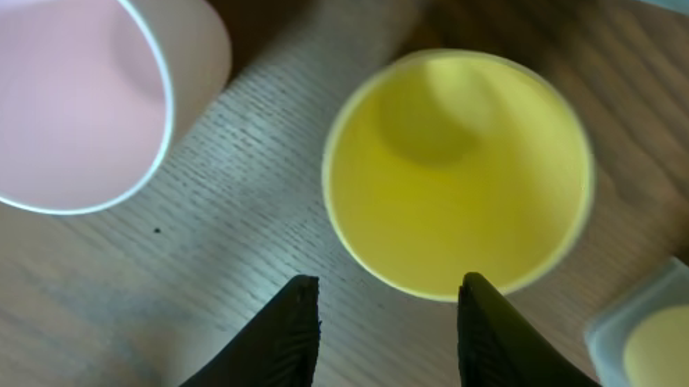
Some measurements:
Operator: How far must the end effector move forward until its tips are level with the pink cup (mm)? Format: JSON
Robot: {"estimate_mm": 106}
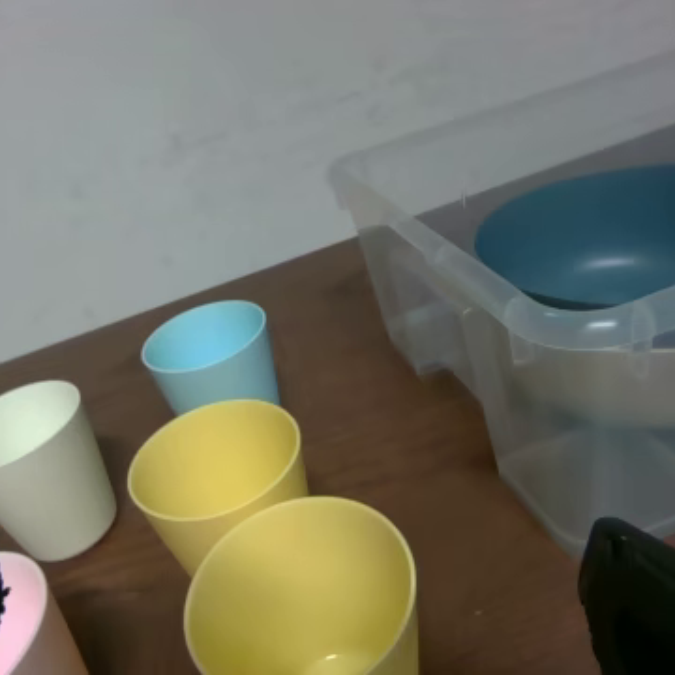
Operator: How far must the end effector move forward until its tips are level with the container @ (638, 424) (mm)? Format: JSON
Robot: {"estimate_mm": 122}
